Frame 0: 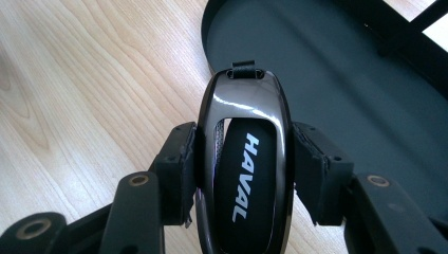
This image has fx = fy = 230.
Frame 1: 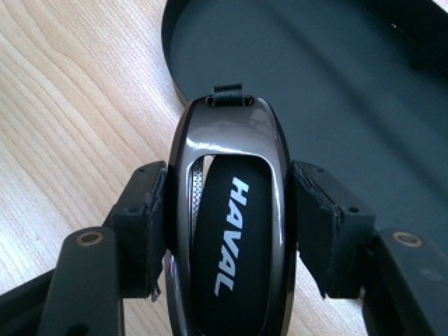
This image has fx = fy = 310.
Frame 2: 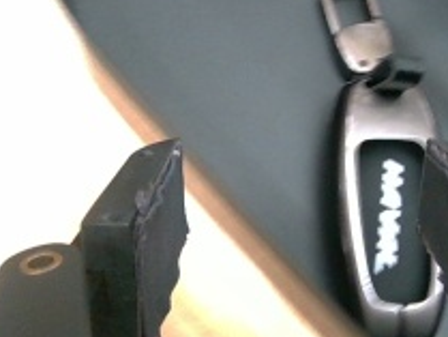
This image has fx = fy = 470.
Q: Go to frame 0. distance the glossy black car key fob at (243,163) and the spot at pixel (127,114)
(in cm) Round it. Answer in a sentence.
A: A string stretched from the glossy black car key fob at (243,163) to the spot at pixel (127,114) would measure 17 cm.
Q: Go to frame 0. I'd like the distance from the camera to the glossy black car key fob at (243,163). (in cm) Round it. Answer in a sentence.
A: The glossy black car key fob at (243,163) lies at roughly 9 cm from the camera.
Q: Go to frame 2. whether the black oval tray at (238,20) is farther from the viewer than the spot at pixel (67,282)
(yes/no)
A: Yes
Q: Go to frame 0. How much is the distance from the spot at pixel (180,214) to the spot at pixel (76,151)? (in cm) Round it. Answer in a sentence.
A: The distance from the spot at pixel (180,214) to the spot at pixel (76,151) is 19 cm.
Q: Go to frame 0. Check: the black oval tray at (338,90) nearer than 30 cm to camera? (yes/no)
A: Yes
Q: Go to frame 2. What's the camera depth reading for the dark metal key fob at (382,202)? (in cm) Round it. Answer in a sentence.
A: The dark metal key fob at (382,202) has a depth from the camera of 15 cm.
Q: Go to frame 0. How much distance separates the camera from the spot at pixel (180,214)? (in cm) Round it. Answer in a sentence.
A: Seen from the camera, the spot at pixel (180,214) lies at a depth of 7 cm.
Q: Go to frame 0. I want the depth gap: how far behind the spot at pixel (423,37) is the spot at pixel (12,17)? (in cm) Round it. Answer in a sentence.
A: Along the viewing axis, the spot at pixel (12,17) lies beyond the spot at pixel (423,37) by 6 cm.
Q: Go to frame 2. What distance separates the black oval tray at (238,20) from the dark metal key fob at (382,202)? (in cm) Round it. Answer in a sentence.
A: The direct distance between the black oval tray at (238,20) and the dark metal key fob at (382,202) works out to 9 cm.
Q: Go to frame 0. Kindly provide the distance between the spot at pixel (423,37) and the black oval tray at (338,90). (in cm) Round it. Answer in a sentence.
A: A straight line from the spot at pixel (423,37) to the black oval tray at (338,90) would be 8 cm long.
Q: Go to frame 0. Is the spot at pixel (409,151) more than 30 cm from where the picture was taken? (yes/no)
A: No
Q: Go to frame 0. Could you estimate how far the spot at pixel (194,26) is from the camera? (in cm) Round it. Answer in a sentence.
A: Relative to the camera, the spot at pixel (194,26) sits at a depth of 24 cm.
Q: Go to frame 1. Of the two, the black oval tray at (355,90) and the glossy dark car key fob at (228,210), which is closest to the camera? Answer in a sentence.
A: Out of the black oval tray at (355,90) and the glossy dark car key fob at (228,210), closest to the camera is the glossy dark car key fob.
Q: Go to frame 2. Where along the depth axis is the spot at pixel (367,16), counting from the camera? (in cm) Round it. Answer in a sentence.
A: The distance between the lens and the spot at pixel (367,16) is 18 cm.
